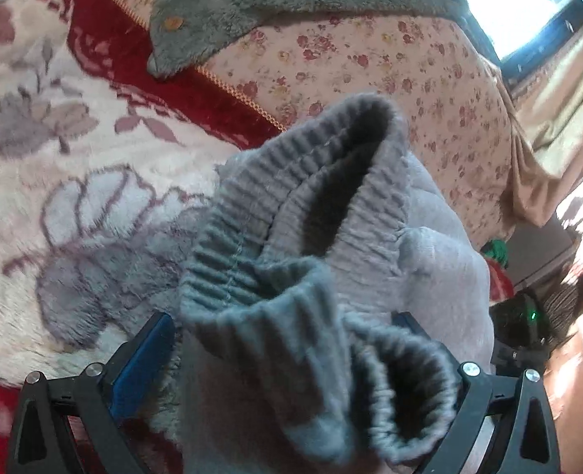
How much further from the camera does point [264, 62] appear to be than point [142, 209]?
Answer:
18.4 cm
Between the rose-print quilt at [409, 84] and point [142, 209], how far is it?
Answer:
52.2 cm
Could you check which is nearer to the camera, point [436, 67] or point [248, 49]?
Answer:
point [248, 49]
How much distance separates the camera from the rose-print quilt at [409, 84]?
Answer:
41.3 cm
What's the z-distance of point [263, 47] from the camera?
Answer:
32.2 cm
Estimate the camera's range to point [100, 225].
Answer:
12.2 cm
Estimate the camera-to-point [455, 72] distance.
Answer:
40.9 cm
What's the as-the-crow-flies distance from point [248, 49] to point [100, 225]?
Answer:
34.7 cm
